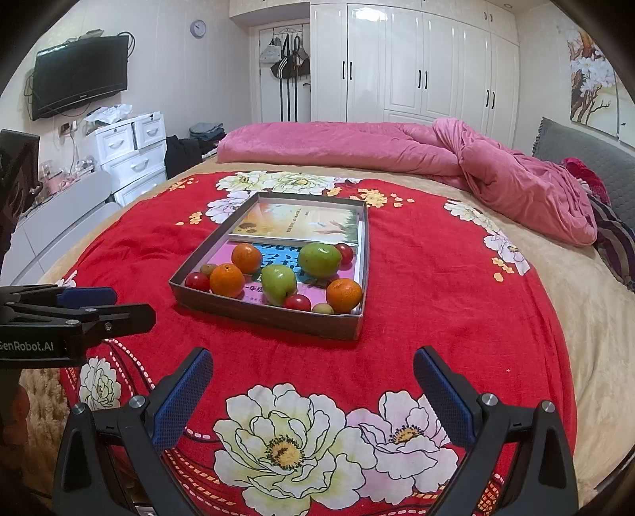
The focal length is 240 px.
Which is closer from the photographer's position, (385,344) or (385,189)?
(385,344)

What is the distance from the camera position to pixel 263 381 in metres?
0.205

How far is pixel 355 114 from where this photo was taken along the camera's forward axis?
2193 millimetres

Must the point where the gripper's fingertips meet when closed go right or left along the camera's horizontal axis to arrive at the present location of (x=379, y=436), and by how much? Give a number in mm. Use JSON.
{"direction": "right", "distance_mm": 50}

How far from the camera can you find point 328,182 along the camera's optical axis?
0.576 m

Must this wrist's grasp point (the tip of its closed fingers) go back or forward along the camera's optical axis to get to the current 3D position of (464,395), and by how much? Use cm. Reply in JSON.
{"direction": "back", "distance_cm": 6.3}

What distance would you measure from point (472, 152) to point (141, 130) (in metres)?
1.691

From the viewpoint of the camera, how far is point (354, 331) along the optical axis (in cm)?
23.5

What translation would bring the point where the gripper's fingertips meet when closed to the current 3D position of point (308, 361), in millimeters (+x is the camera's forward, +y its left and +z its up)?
(94, 7, -43)

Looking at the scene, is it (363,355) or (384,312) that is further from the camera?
(384,312)

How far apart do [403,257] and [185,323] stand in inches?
12.16

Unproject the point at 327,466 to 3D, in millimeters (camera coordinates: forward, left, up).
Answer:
(146, -9, -146)

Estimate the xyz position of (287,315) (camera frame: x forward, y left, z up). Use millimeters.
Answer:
(232, 27, -36)

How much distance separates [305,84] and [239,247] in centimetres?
334.6

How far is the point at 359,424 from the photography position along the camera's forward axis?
0.170 m

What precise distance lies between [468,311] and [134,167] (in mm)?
1692

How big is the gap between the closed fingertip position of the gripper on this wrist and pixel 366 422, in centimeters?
10.0

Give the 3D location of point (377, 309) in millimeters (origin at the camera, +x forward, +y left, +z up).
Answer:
(269, -71, -35)

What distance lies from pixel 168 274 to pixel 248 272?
0.432 feet

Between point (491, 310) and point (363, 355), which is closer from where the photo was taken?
point (363, 355)

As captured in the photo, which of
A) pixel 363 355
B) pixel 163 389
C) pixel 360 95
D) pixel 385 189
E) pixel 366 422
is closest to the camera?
pixel 163 389

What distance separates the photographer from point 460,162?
601 millimetres

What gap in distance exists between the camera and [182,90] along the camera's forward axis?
1521 mm

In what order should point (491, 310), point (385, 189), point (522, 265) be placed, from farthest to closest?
point (385, 189) → point (522, 265) → point (491, 310)

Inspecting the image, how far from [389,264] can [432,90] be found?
8.871 feet

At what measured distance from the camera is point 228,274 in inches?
10.16

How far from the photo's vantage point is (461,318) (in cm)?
24.8
